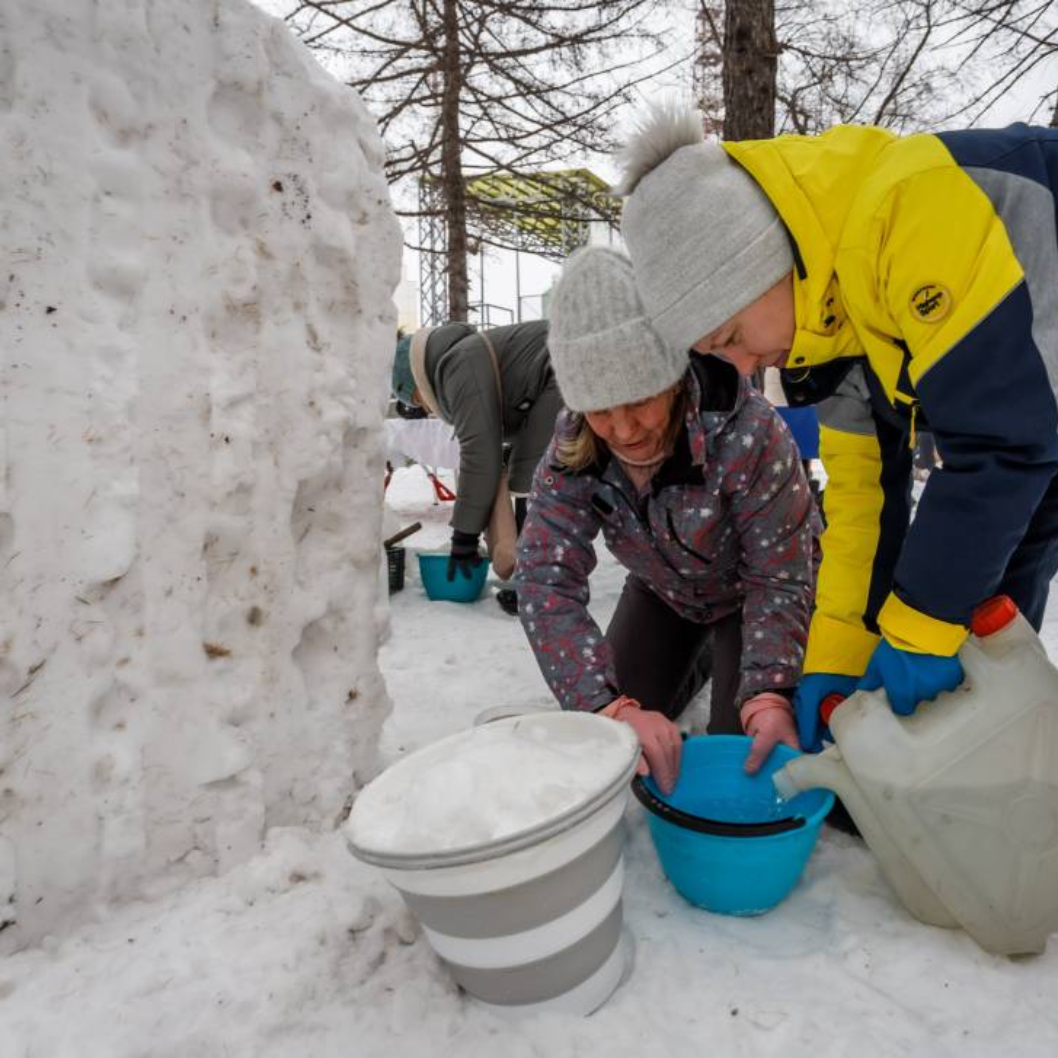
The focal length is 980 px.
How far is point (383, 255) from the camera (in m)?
1.433
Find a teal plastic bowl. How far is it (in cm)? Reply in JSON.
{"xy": [731, 827], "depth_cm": 120.5}
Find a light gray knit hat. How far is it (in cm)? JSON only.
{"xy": [694, 226], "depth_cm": 107.3}
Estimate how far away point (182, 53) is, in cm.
116.3
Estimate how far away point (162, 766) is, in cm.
117.6
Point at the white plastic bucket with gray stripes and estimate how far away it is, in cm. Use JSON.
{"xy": [530, 887], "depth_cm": 100.8}
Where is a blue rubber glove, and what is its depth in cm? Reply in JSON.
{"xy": [908, 675], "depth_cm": 112.1}
